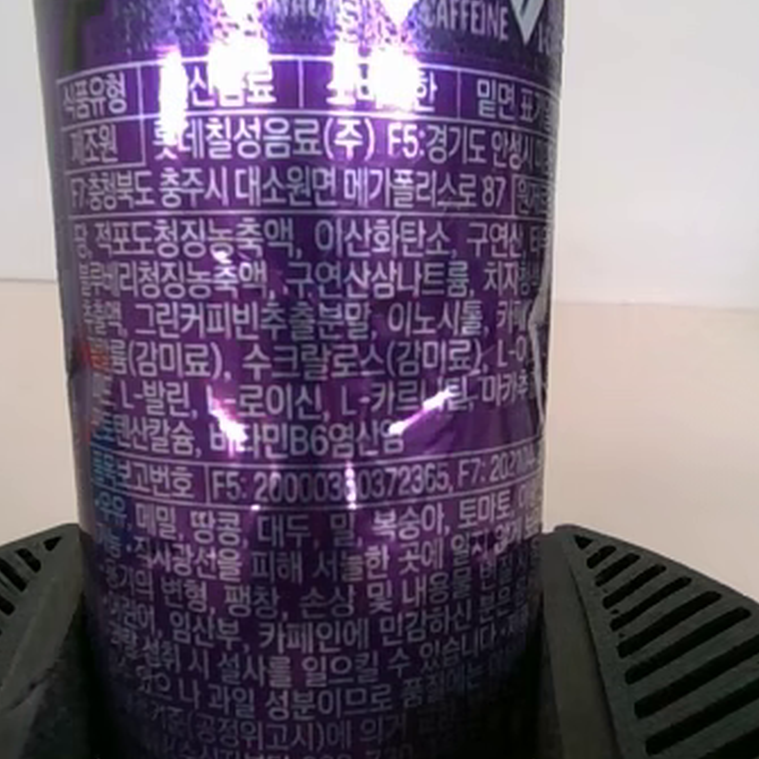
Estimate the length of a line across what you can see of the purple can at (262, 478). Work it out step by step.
Physical size ≈ 5.2 cm
Opposite edges: (80, 478), (540, 478)
Size in the image = 540 - 80 = 460 px
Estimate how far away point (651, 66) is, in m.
0.327
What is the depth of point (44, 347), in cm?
34.9
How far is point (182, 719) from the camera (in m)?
0.095
